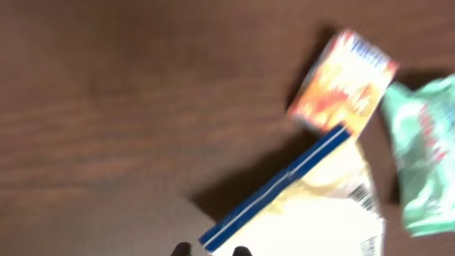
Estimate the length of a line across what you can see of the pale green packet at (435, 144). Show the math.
Real span ≈ 12.8 cm
Edge pixels: (426, 85), (449, 231)
Span in pixels = √((449 - 426)² + (231 - 85)²) = 148 px
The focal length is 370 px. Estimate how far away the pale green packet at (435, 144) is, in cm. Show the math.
Distance = focal length × real span / span in pixels = 370 × 12.8 / 148 = 32.0 cm
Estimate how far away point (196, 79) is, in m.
0.312
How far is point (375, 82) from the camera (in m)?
0.305
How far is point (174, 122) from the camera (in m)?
0.305
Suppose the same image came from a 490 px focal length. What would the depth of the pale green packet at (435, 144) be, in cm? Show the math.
Distance = focal length × real span / span in pixels = 490 × 12.8 / 148 = 42.4 cm
